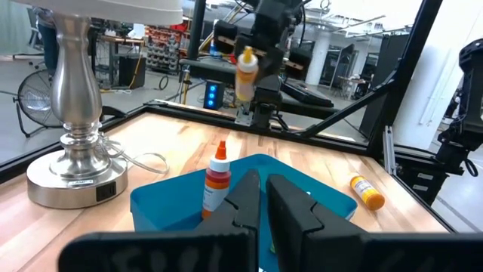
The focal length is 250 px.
Input: What is the full left/right, up/down, forward/back move of the jaws toward the teal tray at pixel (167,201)? In inches, please.
Output: Left by 4.6 inches / down by 5.6 inches / forward by 7.5 inches
Input: Could you estimate how far the orange-topped bottle at pixel (219,174) is from the fingertips of the gripper? In inches, please.
Output: 8.5 inches
